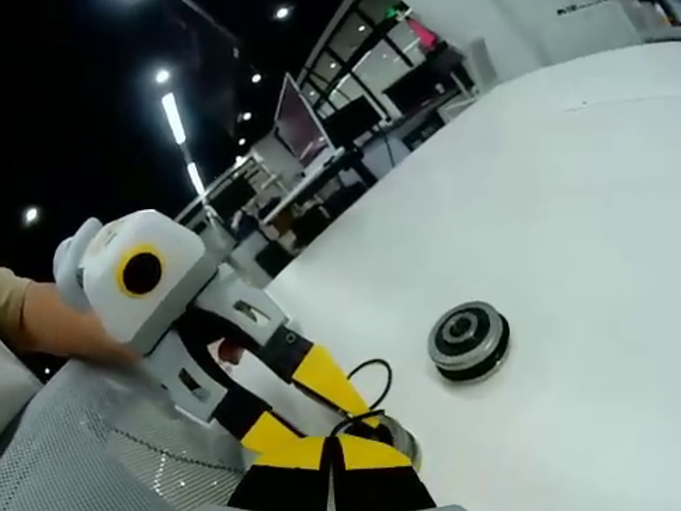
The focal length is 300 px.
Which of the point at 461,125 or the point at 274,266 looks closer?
the point at 461,125

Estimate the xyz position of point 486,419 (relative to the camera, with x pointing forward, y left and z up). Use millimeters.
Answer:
(106, -66, -71)

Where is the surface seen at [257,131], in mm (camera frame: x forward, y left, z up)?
(4289, 1280, 1992)

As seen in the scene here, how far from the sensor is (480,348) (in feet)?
0.399

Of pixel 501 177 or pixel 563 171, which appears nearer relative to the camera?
pixel 563 171

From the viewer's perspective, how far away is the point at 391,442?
0.109m

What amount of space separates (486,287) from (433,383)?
7.5 cm

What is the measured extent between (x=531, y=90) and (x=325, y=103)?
404.9 centimetres

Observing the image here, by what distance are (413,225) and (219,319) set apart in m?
0.251

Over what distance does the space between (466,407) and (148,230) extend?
18.0cm

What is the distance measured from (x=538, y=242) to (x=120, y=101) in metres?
2.863

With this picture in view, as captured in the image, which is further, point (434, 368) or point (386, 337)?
point (386, 337)

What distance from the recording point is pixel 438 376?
0.479ft

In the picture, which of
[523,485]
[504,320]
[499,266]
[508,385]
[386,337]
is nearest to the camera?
[523,485]

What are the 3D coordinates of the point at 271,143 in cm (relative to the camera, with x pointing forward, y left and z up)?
(450.3, 109.3, 183.2)

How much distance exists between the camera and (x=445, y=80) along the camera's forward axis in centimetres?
192.1

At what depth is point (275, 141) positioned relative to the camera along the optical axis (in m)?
4.522

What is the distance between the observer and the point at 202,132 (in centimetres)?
331.3

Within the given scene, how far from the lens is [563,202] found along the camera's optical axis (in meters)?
0.183

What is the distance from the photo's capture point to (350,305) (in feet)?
0.937

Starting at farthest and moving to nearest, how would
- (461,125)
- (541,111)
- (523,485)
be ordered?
(461,125), (541,111), (523,485)

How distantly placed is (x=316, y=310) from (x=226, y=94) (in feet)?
2.186

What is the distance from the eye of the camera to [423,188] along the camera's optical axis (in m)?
0.432
